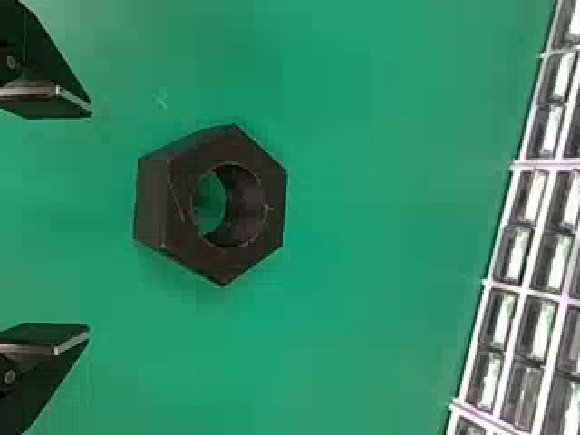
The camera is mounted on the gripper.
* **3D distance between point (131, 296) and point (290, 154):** 16.1 centimetres.
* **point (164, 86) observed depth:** 25.0 centimetres.
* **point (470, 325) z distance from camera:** 53.0 centimetres.
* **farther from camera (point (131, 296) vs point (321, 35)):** Point (321, 35).
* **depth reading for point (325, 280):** 35.1 centimetres.
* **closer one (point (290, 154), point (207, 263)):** Point (207, 263).
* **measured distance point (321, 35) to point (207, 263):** 21.5 centimetres.
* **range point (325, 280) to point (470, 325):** 28.6 centimetres.
